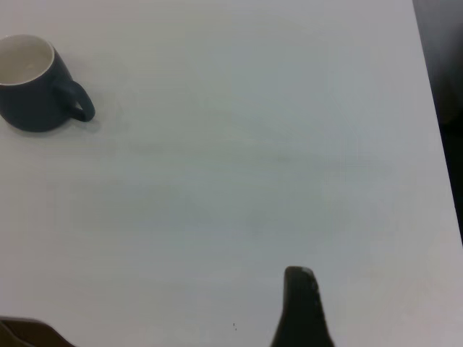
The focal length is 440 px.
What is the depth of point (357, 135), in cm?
56.4
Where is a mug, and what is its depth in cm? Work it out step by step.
Pixel: (40, 97)
Opposite edges: (47, 41), (47, 130)
Span in the image = 130 - 41 = 89 px
Physical span: about 11.0 cm
Depth = focal length * physical span / span in the image = 440 * 11.0 / 89 = 54.4 cm
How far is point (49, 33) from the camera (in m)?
0.641
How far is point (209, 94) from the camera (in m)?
0.593
